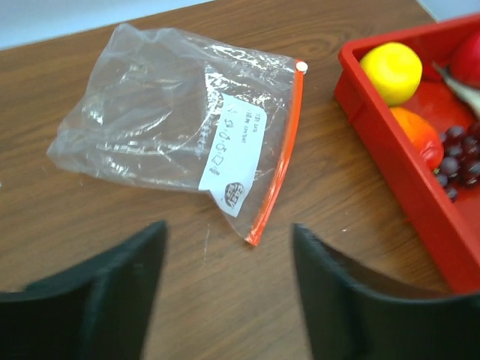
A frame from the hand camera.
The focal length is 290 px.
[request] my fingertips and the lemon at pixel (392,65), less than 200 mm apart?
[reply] no
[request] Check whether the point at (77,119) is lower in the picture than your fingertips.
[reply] no
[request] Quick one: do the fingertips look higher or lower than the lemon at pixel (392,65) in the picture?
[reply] lower
